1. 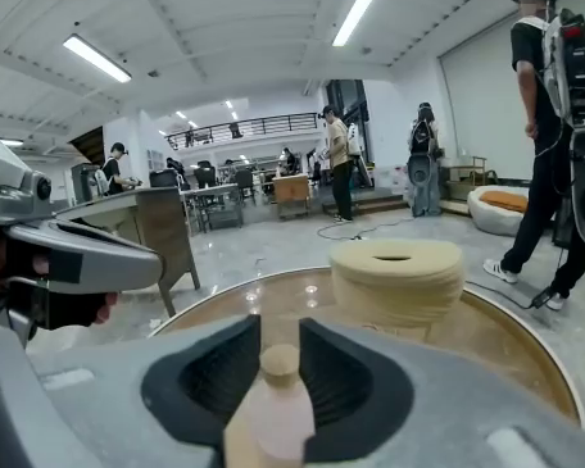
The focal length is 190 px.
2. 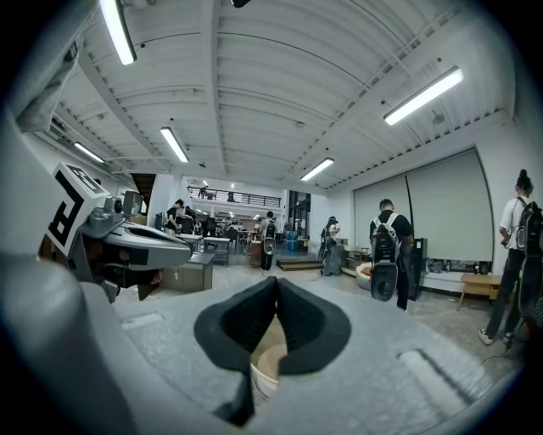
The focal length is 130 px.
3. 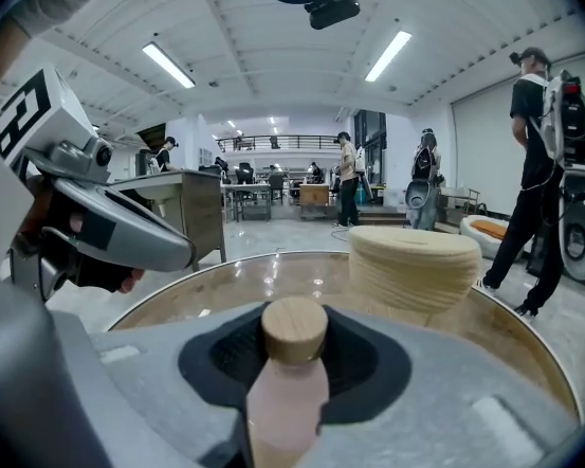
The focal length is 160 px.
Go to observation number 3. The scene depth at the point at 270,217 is 372 cm.
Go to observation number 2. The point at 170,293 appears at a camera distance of 115 cm.
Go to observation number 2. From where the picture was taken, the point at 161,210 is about 349 cm away.
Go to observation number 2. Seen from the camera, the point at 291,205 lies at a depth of 600 cm.
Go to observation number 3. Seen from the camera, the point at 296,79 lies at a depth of 236 cm.
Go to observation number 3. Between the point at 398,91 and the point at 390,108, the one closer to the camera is the point at 398,91.
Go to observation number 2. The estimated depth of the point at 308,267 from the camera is 378 cm.
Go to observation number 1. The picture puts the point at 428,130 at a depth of 222 cm.
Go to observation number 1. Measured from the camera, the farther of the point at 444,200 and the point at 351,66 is the point at 351,66.
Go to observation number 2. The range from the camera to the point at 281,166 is 349 cm.
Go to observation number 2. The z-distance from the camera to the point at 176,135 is 210 cm.
